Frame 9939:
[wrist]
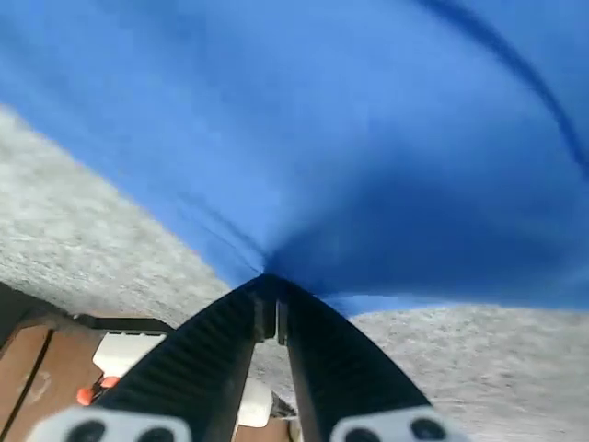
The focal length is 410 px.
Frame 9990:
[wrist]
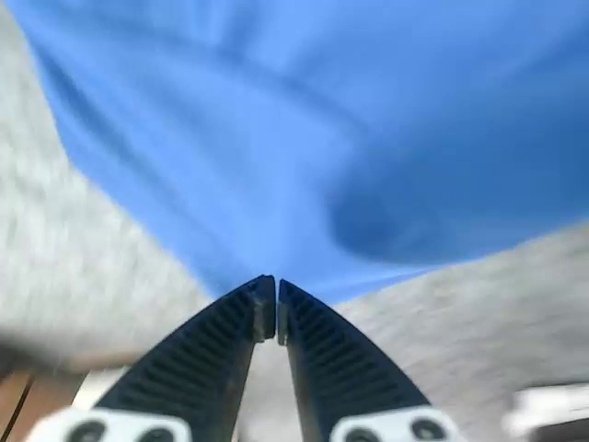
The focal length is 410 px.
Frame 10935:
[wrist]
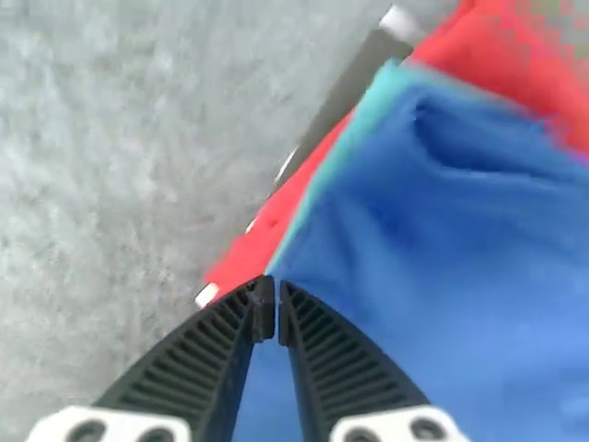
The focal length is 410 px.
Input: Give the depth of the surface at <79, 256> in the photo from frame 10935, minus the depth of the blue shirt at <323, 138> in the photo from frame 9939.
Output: 0.117 m.
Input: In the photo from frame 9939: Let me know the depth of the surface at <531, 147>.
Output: 0.079 m.
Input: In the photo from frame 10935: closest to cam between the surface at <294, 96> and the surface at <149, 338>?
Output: The surface at <294, 96>.
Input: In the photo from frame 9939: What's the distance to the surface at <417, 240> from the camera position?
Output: 0.106 m.
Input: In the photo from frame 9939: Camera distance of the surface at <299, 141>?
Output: 0.092 m.
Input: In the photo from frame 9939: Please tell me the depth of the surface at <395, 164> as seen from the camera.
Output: 0.090 m.
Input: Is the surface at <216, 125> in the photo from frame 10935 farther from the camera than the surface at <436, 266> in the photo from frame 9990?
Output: Yes.
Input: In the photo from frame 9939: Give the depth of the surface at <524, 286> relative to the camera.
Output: 0.109 m.
